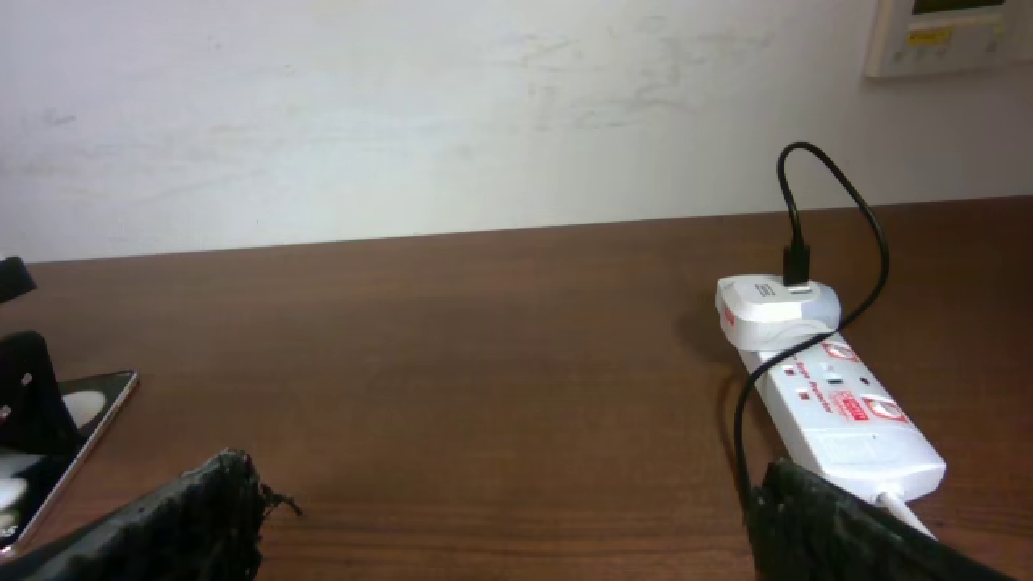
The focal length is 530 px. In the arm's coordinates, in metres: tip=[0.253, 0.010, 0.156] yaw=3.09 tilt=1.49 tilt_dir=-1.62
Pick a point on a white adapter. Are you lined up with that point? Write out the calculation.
White adapter: at (777, 315)
Going straight down, the gripper lands: below the picture
Gap right in the picture ≈ 0.157 m
Gap up in the picture ≈ 0.217 m
Picture right, in the arm's axes = (cos(yaw), sin(yaw)) = (cos(3.09), sin(3.09)) = (-0.999, 0.052)
Picture up, in the arm's axes = (-sin(yaw), cos(yaw)) = (-0.052, -0.999)
Move = gap right × picture right + gap up × picture up = 0.157 × (-0.999, 0.052) + 0.217 × (-0.052, -0.999) = (-0.168, -0.209) m
Target = tip + move = (0.253, 0.010) + (-0.168, -0.209) = (0.085, -0.199) m
Length of the move = √((-0.168)² + (-0.209)²) = 0.268 m
Lined up (within 0.02 m)? 0.268 ≥ 0.02, so no
